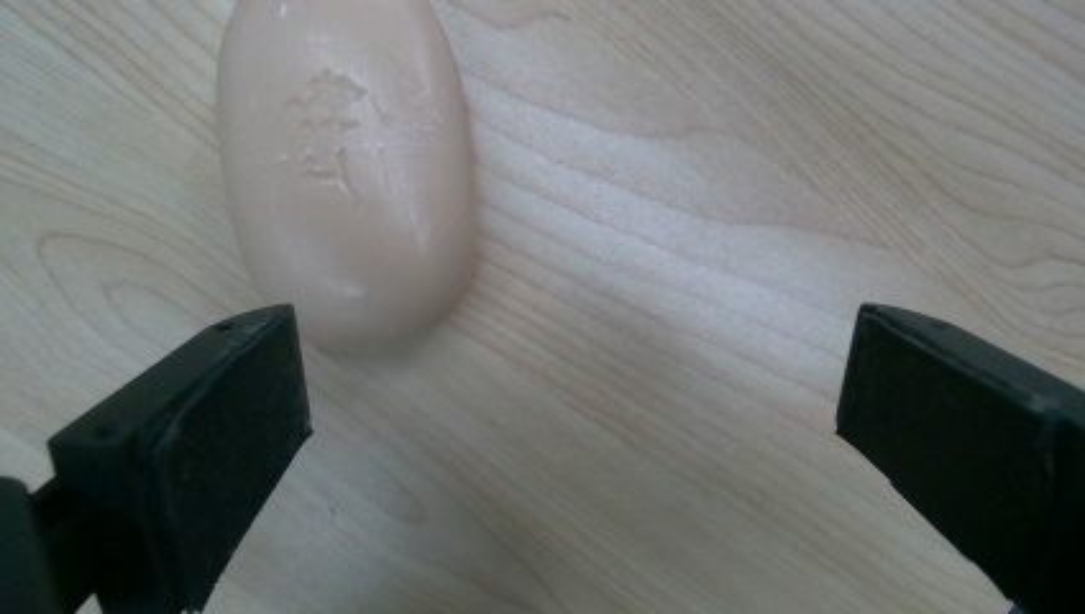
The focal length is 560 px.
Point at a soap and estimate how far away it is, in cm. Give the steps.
Pixel: (344, 134)
Edges: (223, 175), (472, 175)
Apparent size = 472 − 223 = 249 px
Real size ≈ 5.6 cm
Depth = focal length × real size ÷ apparent size = 560 × 5.6 ÷ 249 = 12.6 cm
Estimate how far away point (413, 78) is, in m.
0.123
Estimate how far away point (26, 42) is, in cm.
14.6
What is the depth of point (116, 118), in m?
0.146
